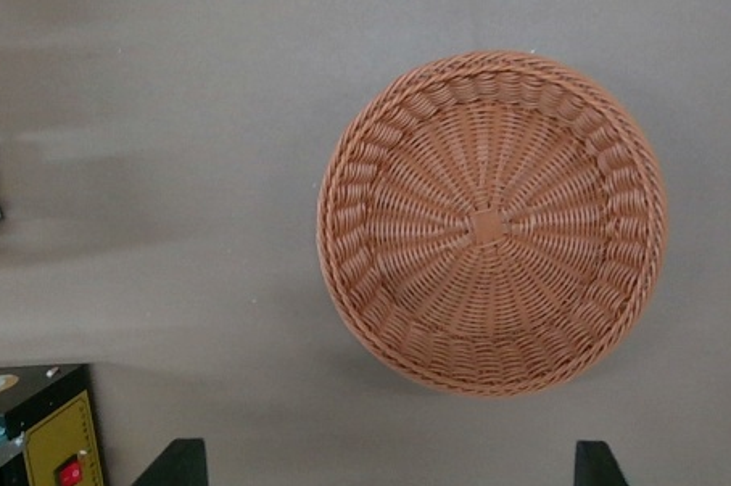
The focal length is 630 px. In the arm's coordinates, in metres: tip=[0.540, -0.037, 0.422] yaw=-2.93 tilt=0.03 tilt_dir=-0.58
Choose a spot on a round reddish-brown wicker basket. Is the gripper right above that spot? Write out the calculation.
Round reddish-brown wicker basket: pixel (493, 226)
Where the gripper would land: (436, 242)
Offset right in the picture: about 0.052 m
Offset up in the picture: about 0.013 m
Picture right, in the arm's axes = (cos(yaw), sin(yaw)) = (cos(-2.93), sin(-2.93)) = (-0.978, -0.210)
Picture up, in the arm's axes = (-sin(yaw), cos(yaw)) = (0.210, -0.978)
Move = offset right * picture right + offset up * picture up = 0.052 * (-0.978, -0.210) + 0.013 * (0.210, -0.978) = (-0.048, -0.024) m
Target = tip + move = (0.540, -0.037) + (-0.048, -0.024) = (0.492, -0.061) m
Distance to move = sqrt((-0.048)^2 + (-0.024)^2) = 0.054 m
Lined up (within 0.02 m)? 0.054 >= 0.02, so no
